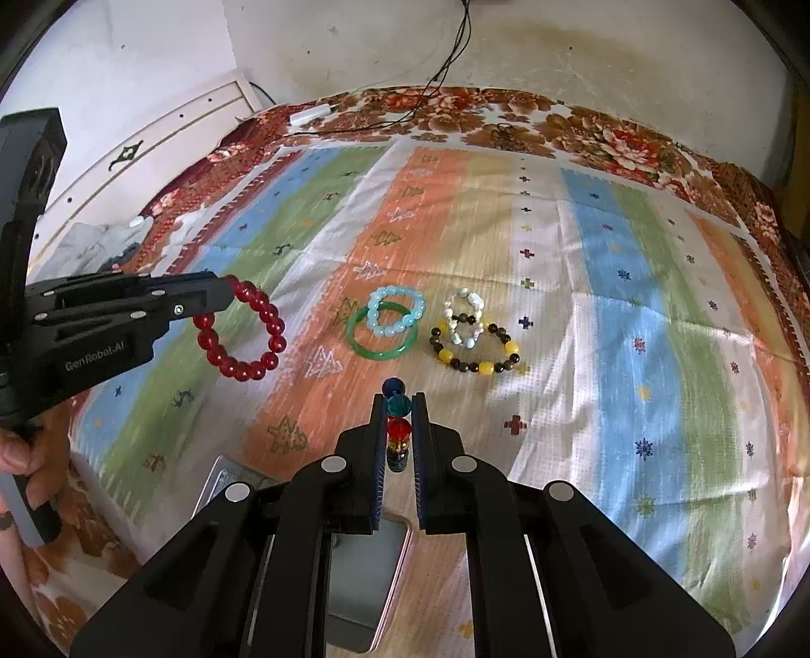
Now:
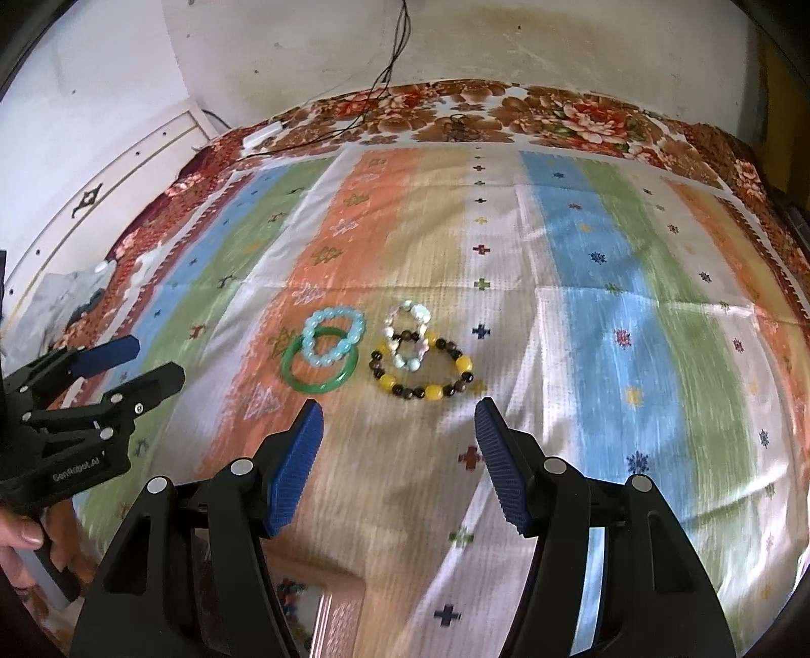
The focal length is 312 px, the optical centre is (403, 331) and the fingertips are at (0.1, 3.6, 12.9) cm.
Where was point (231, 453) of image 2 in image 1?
[289, 409]
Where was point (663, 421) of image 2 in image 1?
[666, 418]
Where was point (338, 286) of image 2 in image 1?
[398, 268]
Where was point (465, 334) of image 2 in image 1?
[513, 323]
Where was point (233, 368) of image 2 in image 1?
[293, 330]
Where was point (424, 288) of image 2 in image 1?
[478, 280]
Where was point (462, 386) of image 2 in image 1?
[510, 365]
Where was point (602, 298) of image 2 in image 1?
[625, 309]
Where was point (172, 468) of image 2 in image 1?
[220, 419]
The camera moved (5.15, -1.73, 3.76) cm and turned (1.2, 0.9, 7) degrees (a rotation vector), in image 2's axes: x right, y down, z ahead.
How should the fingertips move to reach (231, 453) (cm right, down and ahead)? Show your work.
Same point in image 1: (289, 409)
Lens distortion: too large to triangulate
Depth ≈ 23.0 cm
Right of the camera ≈ -15.3 cm
Down from the camera ≈ 10.8 cm
From the fingertips = (right, down, depth) - fingertips = (-15.3, 10.8, 23.0) - (0.1, 3.6, 12.9) = (-15.4, 7.2, 10.1) cm
Between the fingers? no
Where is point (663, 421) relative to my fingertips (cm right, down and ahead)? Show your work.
Same point in image 1: (666, 418)
Lens distortion: too large to triangulate
Depth ≈ 18.7 cm
Right of the camera ≈ 22.0 cm
Down from the camera ≈ 7.7 cm
From the fingertips = (right, down, depth) - fingertips = (22.0, 7.7, 18.7) - (0.1, 3.6, 12.9) = (21.9, 4.1, 5.8) cm
Between the fingers? no
